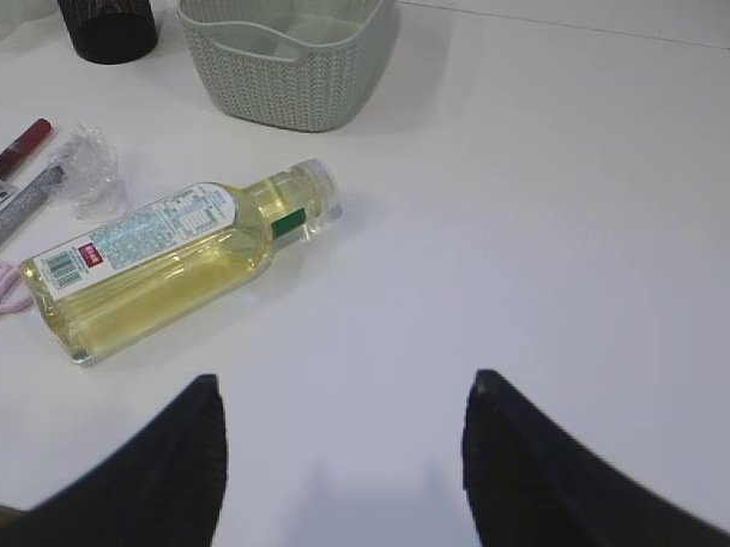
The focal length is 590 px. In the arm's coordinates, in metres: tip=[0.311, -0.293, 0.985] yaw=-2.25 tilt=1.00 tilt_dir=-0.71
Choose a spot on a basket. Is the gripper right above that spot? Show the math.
Basket: at (296, 65)
Where the gripper would land: (313, 545)
Error right in the image: about -0.019 m
Error up in the image: about 0.325 m
Image right, in the arm's axes = (cos(yaw), sin(yaw)) = (cos(-2.25), sin(-2.25)) = (-0.628, -0.778)
Image up, in the arm's axes = (-sin(yaw), cos(yaw)) = (0.778, -0.628)
Move = error right * image right + error up * image up = -0.019 * (-0.628, -0.778) + 0.325 * (0.778, -0.628) = (0.265, -0.189) m
Target = tip + move = (0.311, -0.293) + (0.265, -0.189) = (0.576, -0.482) m
Length of the move = sqrt(0.265^2 + (-0.189)^2) = 0.325 m
Lined up (within 0.02 m)? 0.325 >= 0.02, so no
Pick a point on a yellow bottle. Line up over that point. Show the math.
Yellow bottle: at (126, 278)
Where the gripper would land: (313, 545)
Error right in the image: about -0.111 m
Error up in the image: about 0.134 m
Image right, in the arm's axes = (cos(yaw), sin(yaw)) = (cos(-2.25), sin(-2.25)) = (-0.628, -0.778)
Image up, in the arm's axes = (-sin(yaw), cos(yaw)) = (0.778, -0.628)
Move = error right * image right + error up * image up = -0.111 * (-0.628, -0.778) + 0.134 * (0.778, -0.628) = (0.174, 0.002) m
Target = tip + move = (0.311, -0.293) + (0.174, 0.002) = (0.485, -0.291) m
Length of the move = sqrt(0.174^2 + 0.002^2) = 0.174 m
Lined up to begin with (within 0.02 m)? 0.174 >= 0.02, so no
